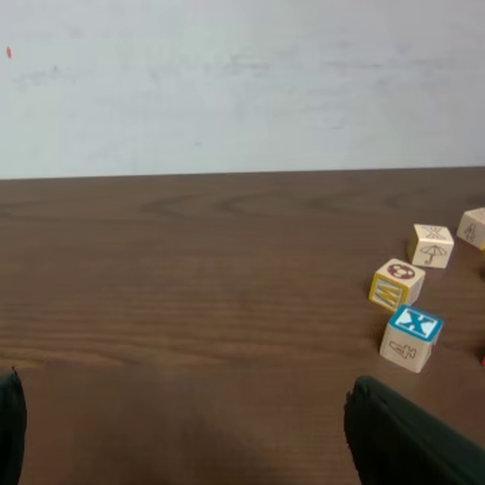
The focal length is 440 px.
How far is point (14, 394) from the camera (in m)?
0.094
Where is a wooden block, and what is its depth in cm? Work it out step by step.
Location: (396, 282)
Opposite edges: (387, 307), (405, 263)
Apparent size = √((405 − 387)² + (307 − 263)²) = 48 px
Physical size ≈ 3.8 cm
Depth = focal length × physical size / apparent size = 440 × 3.8 / 48 = 34.8 cm
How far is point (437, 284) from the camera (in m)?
0.387
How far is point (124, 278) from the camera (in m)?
0.409
